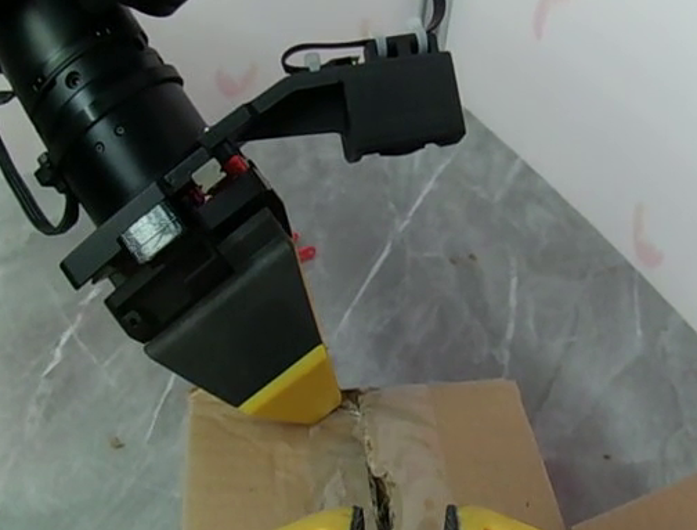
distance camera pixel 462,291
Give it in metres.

about 0.494 m

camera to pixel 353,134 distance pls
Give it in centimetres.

about 19.6 cm

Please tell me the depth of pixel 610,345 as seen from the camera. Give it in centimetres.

about 45.3 cm

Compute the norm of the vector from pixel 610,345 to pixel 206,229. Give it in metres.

about 0.389 m

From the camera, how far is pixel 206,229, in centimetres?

about 17.7 cm

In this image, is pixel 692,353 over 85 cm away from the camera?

no

